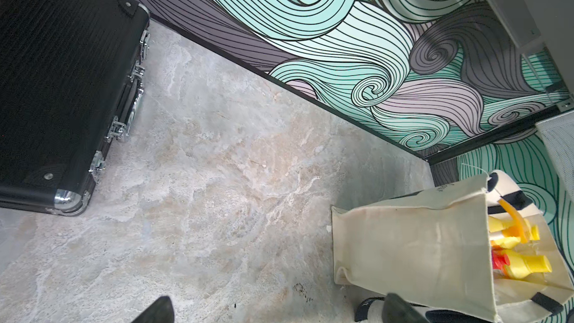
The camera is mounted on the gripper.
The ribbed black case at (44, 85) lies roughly 32.1cm from the fingertips.
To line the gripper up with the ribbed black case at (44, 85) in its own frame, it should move 25.1cm left and 7.1cm up.
